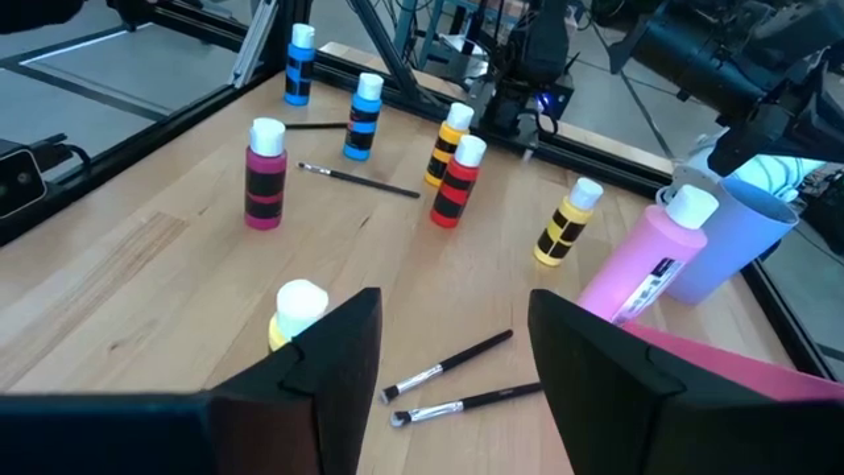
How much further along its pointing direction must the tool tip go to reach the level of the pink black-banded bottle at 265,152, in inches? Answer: 10.0
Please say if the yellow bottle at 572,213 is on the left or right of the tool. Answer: right
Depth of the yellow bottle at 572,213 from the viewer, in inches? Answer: 16.8
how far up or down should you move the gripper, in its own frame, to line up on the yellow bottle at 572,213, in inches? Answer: down 2.9
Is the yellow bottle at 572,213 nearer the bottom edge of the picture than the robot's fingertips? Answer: no
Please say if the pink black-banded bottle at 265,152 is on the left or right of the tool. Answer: left
